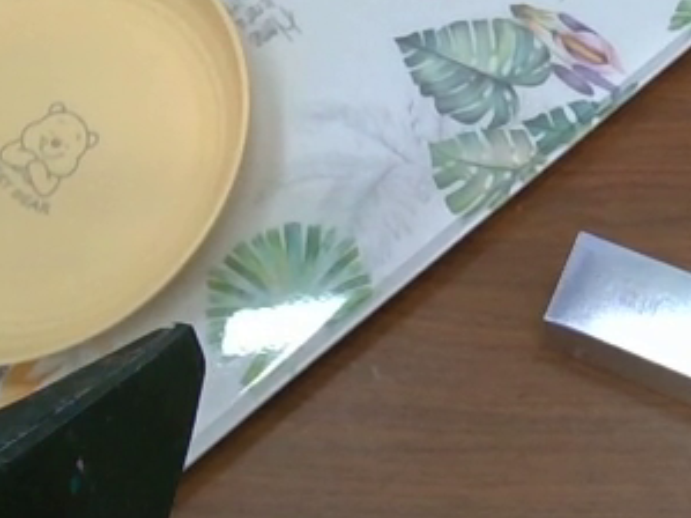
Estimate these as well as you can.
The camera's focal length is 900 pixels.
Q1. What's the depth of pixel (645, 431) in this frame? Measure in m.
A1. 0.345 m

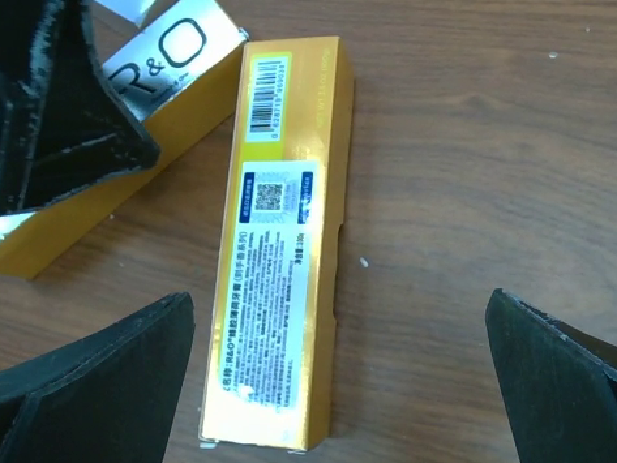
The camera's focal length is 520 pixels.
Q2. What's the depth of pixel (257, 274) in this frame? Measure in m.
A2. 0.224 m

